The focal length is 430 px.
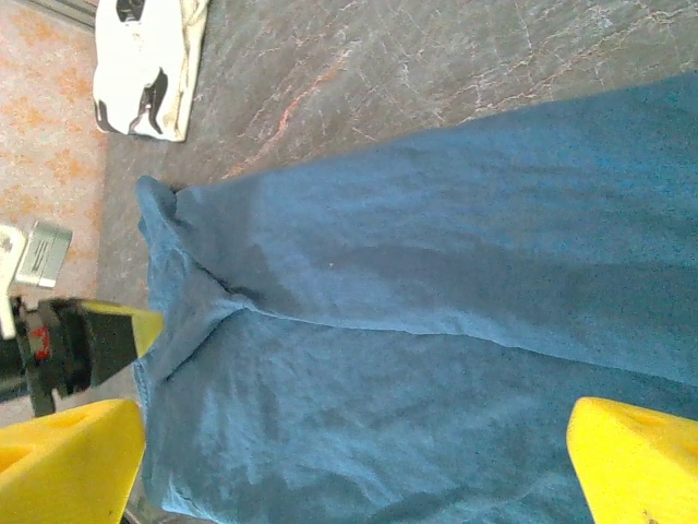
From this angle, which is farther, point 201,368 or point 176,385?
point 176,385

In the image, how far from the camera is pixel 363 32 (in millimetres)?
306

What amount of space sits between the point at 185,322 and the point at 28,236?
197 millimetres

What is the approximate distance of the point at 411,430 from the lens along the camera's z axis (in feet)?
0.839

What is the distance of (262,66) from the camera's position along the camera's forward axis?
391mm

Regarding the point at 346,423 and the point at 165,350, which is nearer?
the point at 346,423

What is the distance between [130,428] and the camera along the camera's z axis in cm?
9.0

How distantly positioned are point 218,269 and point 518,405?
301mm

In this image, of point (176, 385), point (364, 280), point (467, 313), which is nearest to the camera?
point (467, 313)

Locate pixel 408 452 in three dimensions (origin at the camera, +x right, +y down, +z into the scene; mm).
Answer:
(33, 117, 256)

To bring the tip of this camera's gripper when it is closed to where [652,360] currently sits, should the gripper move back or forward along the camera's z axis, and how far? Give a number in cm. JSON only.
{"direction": "forward", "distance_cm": 8.4}

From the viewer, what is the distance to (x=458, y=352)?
0.239 metres

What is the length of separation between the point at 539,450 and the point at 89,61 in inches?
34.45

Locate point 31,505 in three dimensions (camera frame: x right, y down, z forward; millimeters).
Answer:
(-48, 37, 64)

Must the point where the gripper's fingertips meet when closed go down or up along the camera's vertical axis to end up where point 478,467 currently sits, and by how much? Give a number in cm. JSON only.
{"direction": "down", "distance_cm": 7.7}

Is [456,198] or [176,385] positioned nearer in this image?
[456,198]

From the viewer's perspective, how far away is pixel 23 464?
0.065 metres

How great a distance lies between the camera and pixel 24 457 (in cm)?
6.8

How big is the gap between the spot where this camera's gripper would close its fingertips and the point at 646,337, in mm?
151

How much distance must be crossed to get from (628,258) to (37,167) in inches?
32.04

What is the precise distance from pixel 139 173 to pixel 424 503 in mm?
529

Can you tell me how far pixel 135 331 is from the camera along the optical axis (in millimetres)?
324

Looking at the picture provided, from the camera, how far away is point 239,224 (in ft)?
1.298

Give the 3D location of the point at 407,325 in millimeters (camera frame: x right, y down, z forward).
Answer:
(33, 41, 262)

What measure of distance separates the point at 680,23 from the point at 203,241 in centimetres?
40.0

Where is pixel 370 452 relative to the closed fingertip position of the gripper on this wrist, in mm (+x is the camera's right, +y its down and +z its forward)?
(10, 90, 182)

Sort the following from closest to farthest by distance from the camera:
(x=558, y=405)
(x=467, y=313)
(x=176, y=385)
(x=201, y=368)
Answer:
1. (x=558, y=405)
2. (x=467, y=313)
3. (x=201, y=368)
4. (x=176, y=385)
